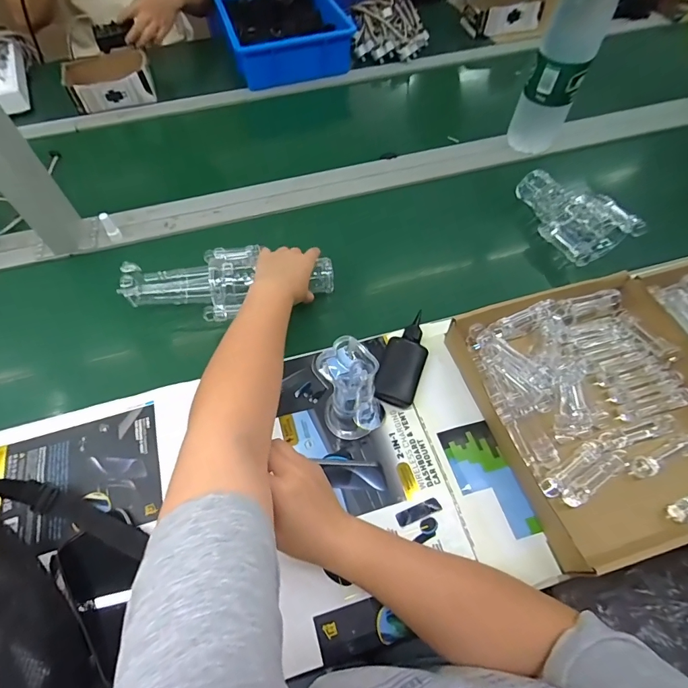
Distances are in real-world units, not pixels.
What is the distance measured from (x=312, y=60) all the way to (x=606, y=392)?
920mm

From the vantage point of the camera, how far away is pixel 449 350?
55.6 centimetres

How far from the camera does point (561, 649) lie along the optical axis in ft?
1.088

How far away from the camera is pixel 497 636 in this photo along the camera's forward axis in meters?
0.343

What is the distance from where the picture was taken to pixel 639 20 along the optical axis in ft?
3.763

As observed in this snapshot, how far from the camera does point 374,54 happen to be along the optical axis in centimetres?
99.2

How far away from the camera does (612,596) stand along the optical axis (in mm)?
729

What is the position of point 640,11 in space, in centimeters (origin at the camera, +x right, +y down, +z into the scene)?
(80.8, -90.9, 112.3)

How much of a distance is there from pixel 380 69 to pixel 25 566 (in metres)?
1.168

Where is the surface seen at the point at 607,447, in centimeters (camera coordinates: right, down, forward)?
(31.3, 12.4, 48.5)

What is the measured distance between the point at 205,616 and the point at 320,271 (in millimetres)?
453

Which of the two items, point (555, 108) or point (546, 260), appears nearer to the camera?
point (546, 260)

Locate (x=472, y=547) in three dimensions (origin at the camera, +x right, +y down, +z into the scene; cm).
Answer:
(13.8, 22.2, 43.4)

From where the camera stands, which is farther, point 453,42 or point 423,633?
point 453,42

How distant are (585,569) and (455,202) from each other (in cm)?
85.1

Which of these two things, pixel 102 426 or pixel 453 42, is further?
pixel 453 42

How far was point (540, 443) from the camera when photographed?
1.546ft

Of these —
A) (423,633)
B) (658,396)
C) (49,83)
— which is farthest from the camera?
(49,83)

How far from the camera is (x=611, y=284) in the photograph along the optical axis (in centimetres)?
57.9

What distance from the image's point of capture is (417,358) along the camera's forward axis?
0.536 m

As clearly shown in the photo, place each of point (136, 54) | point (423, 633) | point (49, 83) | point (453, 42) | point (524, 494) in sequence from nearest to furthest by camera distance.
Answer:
point (423, 633)
point (524, 494)
point (136, 54)
point (49, 83)
point (453, 42)

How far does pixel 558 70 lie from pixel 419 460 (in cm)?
68.1

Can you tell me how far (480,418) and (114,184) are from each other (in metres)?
0.931
